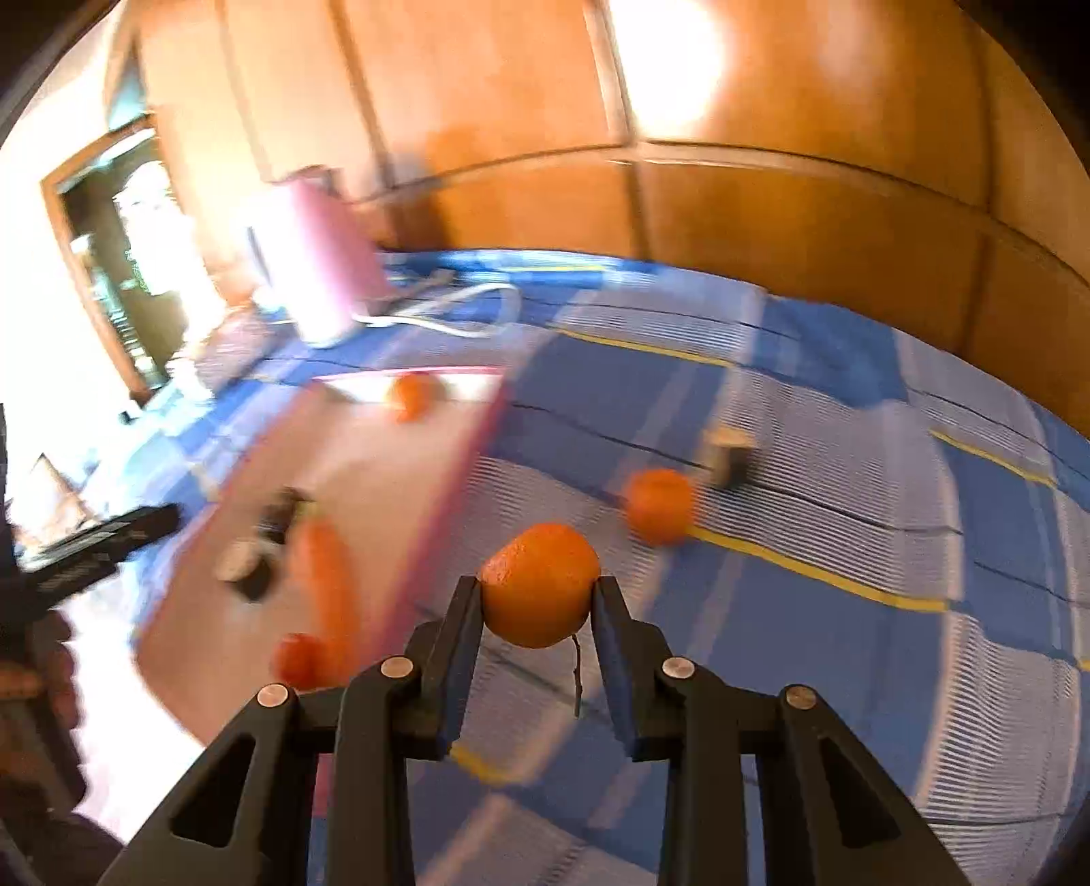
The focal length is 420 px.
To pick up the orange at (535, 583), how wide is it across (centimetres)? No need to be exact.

The physical width of the orange at (535, 583) comes out to 4 centimetres.

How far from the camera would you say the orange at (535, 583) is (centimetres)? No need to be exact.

Looking through the camera, the orange at (535, 583) is about 11 centimetres away.

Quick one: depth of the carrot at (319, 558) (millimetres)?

From the viewpoint of this photo, the carrot at (319, 558) is 206 millimetres away.

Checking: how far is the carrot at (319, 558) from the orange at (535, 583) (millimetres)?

The carrot at (319, 558) and the orange at (535, 583) sit about 151 millimetres from each other.

